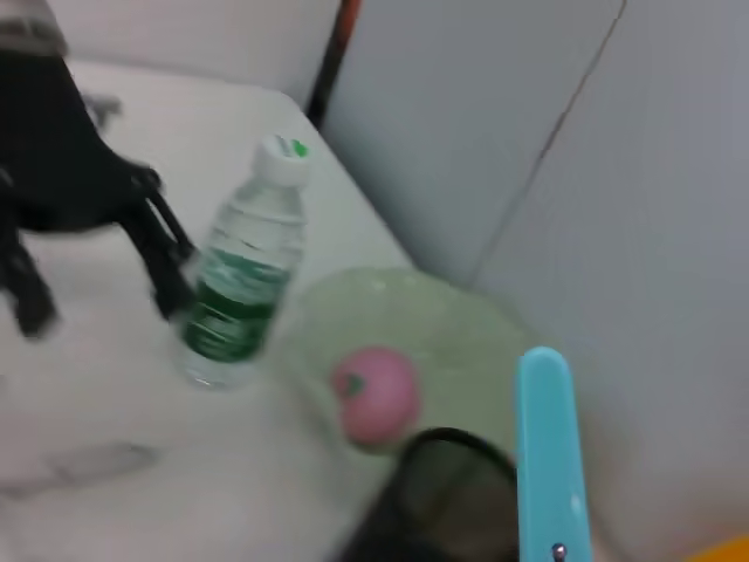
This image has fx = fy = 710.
Width-wise, the bottle at (x=253, y=254) comes in at 53 mm.
